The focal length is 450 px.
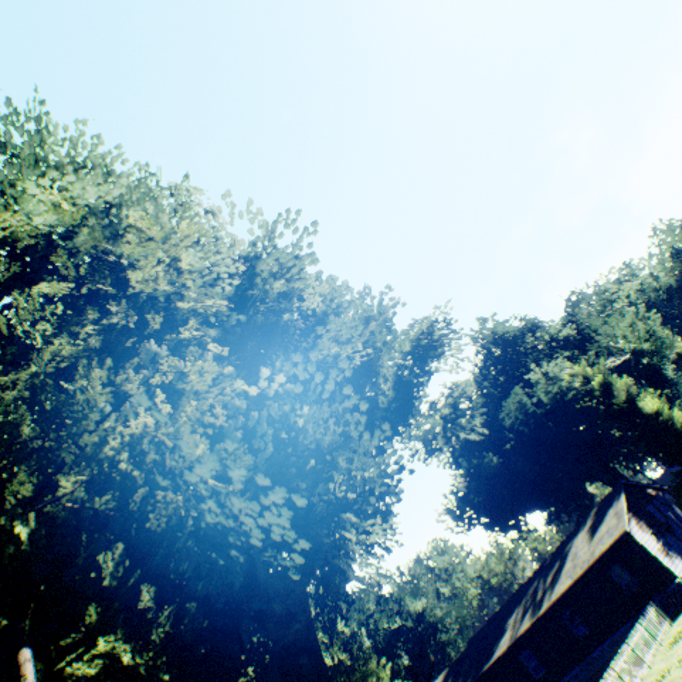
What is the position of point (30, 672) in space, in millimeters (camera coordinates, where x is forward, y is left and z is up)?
(9934, 6625, -7053)

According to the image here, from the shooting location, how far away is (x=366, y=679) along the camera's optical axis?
18078 mm

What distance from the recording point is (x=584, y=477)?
4936 centimetres

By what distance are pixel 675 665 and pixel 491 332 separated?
4021 cm

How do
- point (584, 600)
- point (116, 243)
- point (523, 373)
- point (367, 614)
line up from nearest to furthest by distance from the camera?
1. point (116, 243)
2. point (584, 600)
3. point (523, 373)
4. point (367, 614)

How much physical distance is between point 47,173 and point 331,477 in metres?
20.2

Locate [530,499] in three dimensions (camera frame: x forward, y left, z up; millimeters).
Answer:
(44355, -18192, -15143)

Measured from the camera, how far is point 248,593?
17767 mm

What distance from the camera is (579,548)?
33.1 metres

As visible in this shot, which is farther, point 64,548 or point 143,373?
point 143,373

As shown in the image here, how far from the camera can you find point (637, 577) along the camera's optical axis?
2914 cm

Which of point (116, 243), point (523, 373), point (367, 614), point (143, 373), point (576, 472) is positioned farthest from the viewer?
point (367, 614)

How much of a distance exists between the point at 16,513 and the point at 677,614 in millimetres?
33923

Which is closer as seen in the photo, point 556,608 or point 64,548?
point 64,548

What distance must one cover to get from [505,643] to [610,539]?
467 inches

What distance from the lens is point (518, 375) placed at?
54.1 m

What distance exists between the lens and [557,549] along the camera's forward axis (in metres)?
36.8

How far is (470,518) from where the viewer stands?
158ft

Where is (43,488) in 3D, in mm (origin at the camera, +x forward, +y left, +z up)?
(9418, 6126, -3016)

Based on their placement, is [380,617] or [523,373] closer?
[523,373]

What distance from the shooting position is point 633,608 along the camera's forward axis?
29.3 m

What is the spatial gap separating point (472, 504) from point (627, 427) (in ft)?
58.3

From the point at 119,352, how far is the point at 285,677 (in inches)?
665
